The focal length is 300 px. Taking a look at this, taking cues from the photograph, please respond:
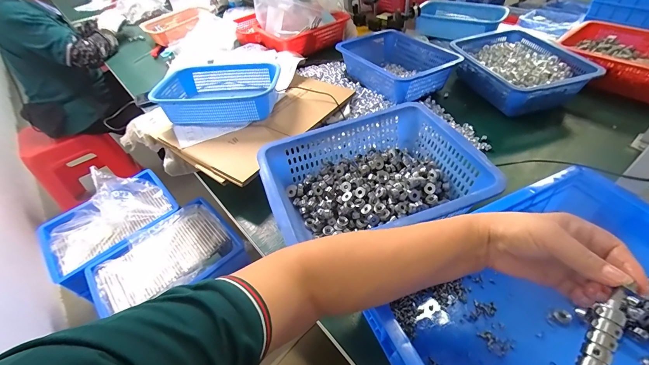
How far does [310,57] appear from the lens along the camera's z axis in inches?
43.21

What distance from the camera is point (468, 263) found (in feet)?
1.06

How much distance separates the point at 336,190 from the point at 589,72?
656mm

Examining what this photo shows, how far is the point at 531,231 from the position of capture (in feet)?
0.94

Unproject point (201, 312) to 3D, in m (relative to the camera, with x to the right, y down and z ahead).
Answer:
(-0.095, 0.100, 0.232)

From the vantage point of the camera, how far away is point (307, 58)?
3.576 ft

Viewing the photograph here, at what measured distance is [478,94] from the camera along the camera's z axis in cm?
83.1

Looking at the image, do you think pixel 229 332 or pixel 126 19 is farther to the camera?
pixel 126 19

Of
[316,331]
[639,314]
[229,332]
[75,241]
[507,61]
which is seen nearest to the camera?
[229,332]

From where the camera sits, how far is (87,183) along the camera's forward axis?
6.617 ft

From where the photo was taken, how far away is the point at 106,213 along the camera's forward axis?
3.543ft

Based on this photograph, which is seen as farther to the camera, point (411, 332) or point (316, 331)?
point (316, 331)

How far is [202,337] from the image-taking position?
21.9cm

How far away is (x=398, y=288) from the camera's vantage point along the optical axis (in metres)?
0.32

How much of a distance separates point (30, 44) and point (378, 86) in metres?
1.73

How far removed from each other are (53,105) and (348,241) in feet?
5.64

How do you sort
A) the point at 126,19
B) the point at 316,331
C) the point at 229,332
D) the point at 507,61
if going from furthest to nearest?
the point at 126,19 > the point at 507,61 > the point at 316,331 > the point at 229,332

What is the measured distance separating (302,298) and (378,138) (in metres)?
0.43

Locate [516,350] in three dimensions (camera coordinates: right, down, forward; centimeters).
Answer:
(24.9, 21.8, 39.2)

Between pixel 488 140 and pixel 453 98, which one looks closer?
pixel 488 140

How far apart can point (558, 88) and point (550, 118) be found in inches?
3.13

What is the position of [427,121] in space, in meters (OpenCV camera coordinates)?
(0.203, -0.120, 0.596)

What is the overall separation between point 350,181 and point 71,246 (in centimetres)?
107.4
